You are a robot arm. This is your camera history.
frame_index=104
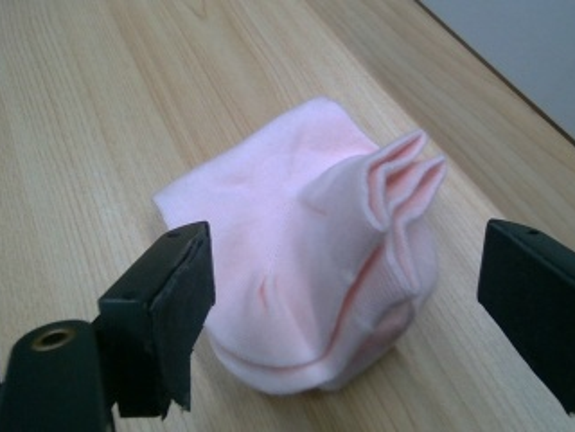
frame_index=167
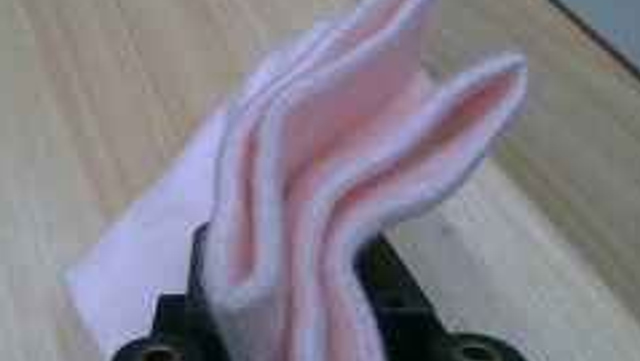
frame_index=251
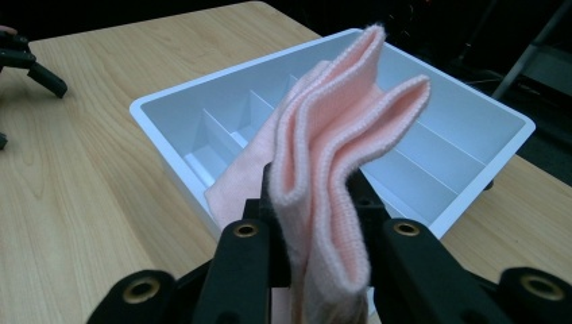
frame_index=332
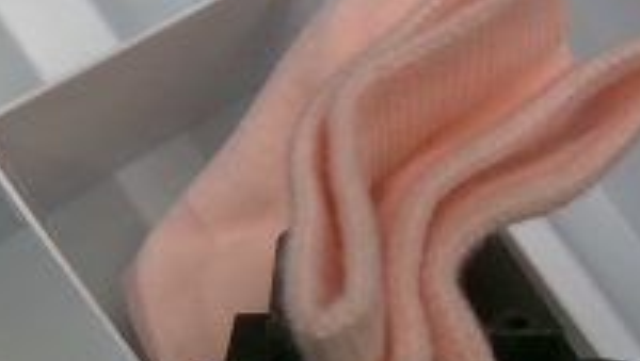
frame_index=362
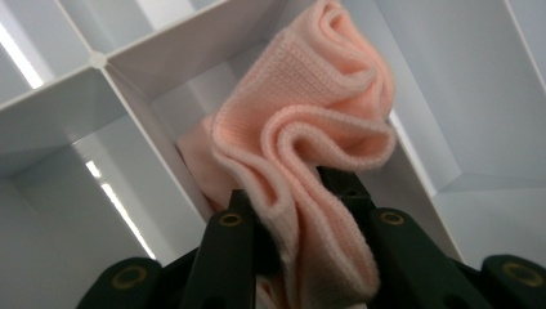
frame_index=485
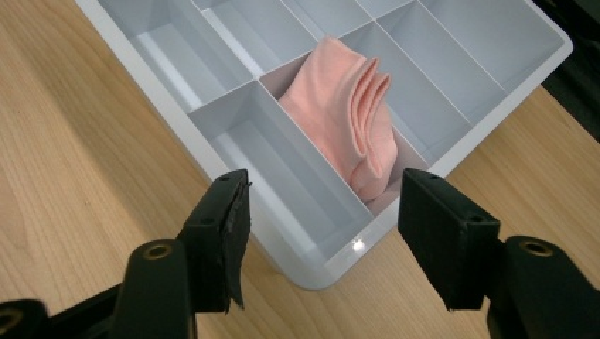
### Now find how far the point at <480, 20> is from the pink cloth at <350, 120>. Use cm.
20.8 cm

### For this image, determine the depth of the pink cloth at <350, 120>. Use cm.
18.3 cm

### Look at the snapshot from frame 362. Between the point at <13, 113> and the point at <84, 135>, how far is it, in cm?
4.3 cm

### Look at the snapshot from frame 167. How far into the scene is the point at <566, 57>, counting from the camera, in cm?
18.4 cm

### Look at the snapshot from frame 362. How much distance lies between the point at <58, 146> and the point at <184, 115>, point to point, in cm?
4.7 cm

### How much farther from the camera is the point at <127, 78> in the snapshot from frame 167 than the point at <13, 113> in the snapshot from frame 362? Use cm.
10.4 cm

